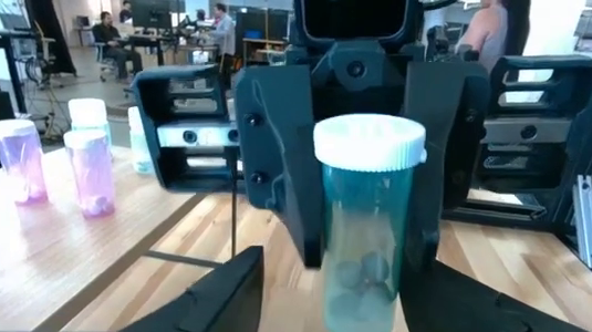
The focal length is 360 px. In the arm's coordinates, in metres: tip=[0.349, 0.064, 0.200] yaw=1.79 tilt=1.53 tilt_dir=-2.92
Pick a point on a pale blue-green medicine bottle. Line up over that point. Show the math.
Pale blue-green medicine bottle: pixel (370, 144)
Going straight down, the gripper lands at: (337, 264)
Gap right in the image: about 0.002 m
Gap up in the image: about -0.016 m, after correcting for the viewing angle (in raw pixels, the point is above the landing spot)
Image right, in the arm's axes = (cos(yaw), sin(yaw)) = (cos(1.79), sin(1.79)) = (-0.217, 0.976)
Image up, in the arm's axes = (-sin(yaw), cos(yaw)) = (-0.976, -0.217)
Move = gap right * image right + gap up * image up = 0.002 * (-0.217, 0.976) + (-0.016) * (-0.976, -0.217) = (0.015, 0.005) m
New position = tip + move = (0.349, 0.064) + (0.015, 0.005) = (0.364, 0.069) m
Length of the move = sqrt(0.015^2 + 0.005^2) = 0.016 m
Lined up before the move (within 0.02 m)? 0.016 < 0.02, so yes
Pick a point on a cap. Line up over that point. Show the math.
Cap: pixel (10, 127)
Going straight down, the gripper lands at: (337, 264)
Gap right in the image: about -0.226 m
Gap up in the image: about 0.164 m
Image right, in the arm's axes = (cos(yaw), sin(yaw)) = (cos(1.79), sin(1.79)) = (-0.217, 0.976)
Image up, in the arm's axes = (-sin(yaw), cos(yaw)) = (-0.976, -0.217)
Move = gap right * image right + gap up * image up = -0.226 * (-0.217, 0.976) + 0.164 * (-0.976, -0.217) = (-0.111, -0.256) m
New position = tip + move = (0.349, 0.064) + (-0.111, -0.256) = (0.238, -0.192) m
Length of the move = sqrt((-0.111)^2 + (-0.256)^2) = 0.279 m
Lined up before the move (within 0.02 m)? 0.279 >= 0.02, so no
